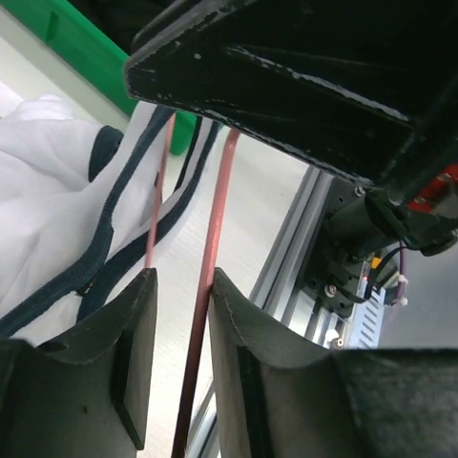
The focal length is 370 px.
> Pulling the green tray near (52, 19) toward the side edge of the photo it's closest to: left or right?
left
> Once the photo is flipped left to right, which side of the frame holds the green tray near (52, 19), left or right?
right
